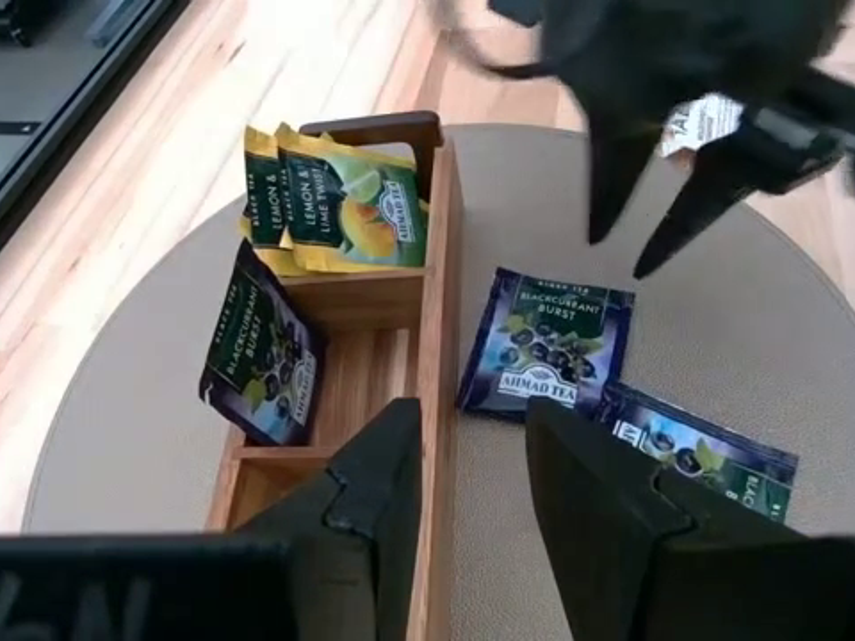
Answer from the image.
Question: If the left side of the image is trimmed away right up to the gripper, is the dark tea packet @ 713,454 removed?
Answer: No

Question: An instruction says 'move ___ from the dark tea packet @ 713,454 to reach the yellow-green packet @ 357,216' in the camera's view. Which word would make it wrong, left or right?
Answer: Right

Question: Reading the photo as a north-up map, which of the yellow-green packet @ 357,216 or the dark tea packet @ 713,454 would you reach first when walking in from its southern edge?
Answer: The dark tea packet

